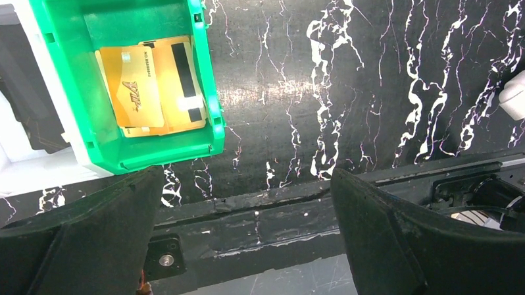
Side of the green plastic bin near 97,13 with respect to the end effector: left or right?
Left, I think.

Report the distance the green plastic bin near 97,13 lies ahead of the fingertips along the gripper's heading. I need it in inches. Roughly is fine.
7 inches ahead.

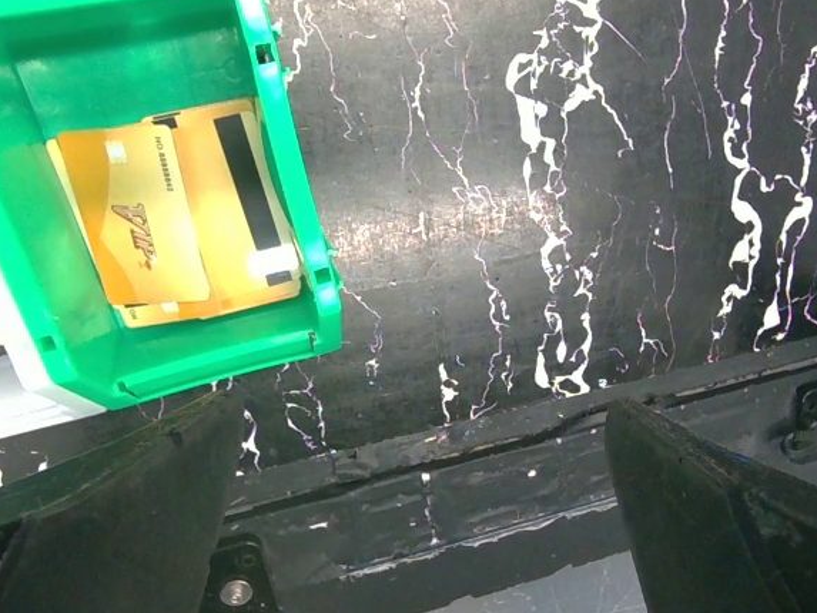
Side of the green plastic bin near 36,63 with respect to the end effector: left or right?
Left, I think.

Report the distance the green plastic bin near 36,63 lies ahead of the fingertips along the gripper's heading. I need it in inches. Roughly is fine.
7 inches ahead.

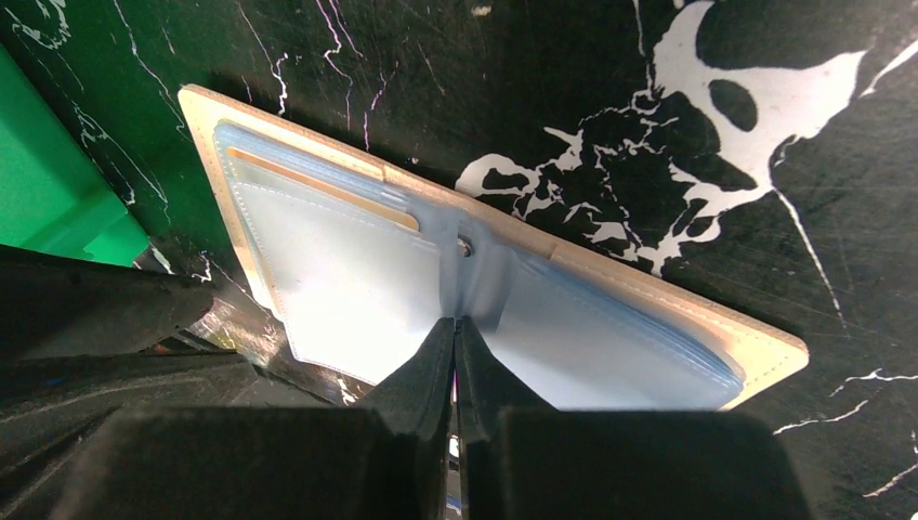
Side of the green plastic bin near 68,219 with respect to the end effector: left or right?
Left, I think.

